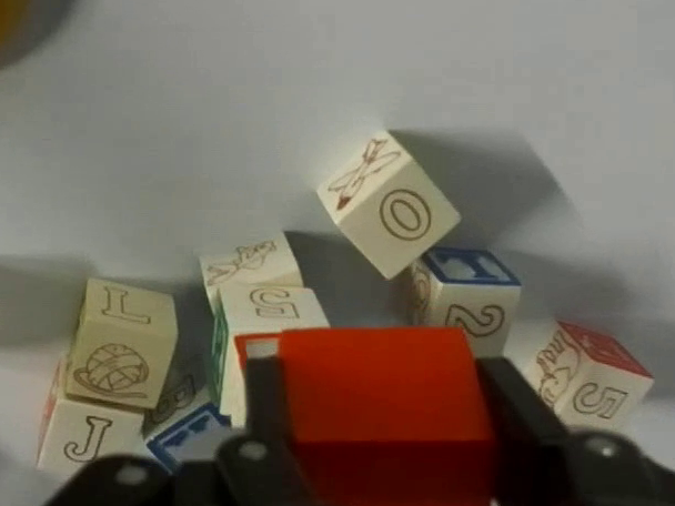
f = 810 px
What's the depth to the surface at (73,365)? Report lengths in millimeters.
It's 255mm away.
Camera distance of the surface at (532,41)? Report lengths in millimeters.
Looks like 281mm.
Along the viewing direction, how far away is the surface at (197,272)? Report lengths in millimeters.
Roughly 288mm.
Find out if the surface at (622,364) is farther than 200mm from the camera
yes
